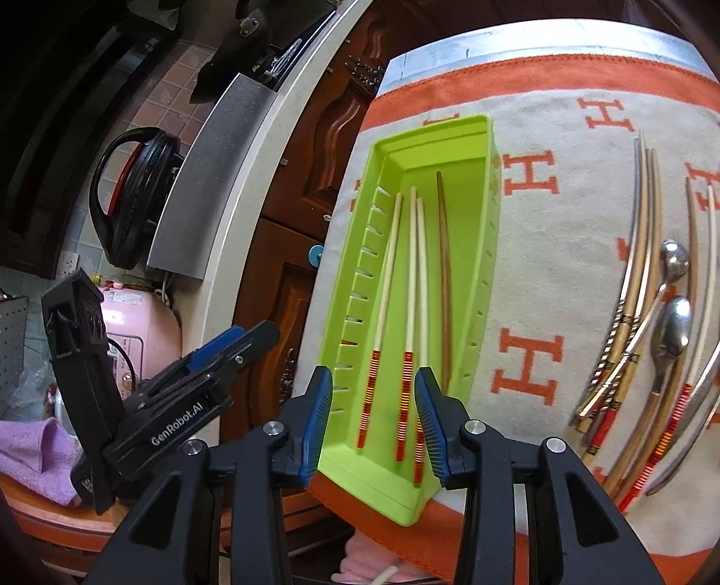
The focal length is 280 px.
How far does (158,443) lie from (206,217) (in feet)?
1.112

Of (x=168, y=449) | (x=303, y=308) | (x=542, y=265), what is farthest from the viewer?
(x=303, y=308)

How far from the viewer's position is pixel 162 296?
468 mm

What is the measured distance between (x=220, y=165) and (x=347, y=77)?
0.325 meters

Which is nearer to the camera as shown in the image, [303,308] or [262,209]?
[262,209]

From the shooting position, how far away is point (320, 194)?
1.440 feet

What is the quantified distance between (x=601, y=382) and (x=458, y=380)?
0.094m

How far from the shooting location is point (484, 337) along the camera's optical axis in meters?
0.185

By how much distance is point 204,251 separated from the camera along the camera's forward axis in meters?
0.335

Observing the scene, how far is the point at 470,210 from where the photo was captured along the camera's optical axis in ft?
0.676

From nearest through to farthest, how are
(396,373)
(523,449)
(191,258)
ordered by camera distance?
(523,449)
(396,373)
(191,258)

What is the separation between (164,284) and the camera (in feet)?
1.550

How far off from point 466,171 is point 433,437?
0.218 metres

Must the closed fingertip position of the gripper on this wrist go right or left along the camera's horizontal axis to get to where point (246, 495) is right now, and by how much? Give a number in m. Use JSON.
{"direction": "left", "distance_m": 0.031}

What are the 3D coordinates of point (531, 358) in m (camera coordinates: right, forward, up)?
(0.105, 0.160, -0.033)

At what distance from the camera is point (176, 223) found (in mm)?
294

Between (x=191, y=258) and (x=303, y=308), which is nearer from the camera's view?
(x=191, y=258)

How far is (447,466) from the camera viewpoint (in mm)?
67

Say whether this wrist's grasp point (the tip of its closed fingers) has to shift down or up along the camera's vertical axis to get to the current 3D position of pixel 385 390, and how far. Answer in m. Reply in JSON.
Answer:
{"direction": "down", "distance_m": 0.032}

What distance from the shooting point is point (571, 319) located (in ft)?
0.480

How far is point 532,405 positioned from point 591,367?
0.047 meters

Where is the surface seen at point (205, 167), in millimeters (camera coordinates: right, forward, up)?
(-245, 309, 208)

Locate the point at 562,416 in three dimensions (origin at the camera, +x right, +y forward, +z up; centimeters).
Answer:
(12.2, 13.7, -6.9)

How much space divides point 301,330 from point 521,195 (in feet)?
1.218

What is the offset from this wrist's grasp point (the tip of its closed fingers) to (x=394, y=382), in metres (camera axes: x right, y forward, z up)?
(0.017, 0.094, -0.024)

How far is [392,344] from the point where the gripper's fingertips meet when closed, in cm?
10.5

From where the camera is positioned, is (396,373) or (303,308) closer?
(396,373)
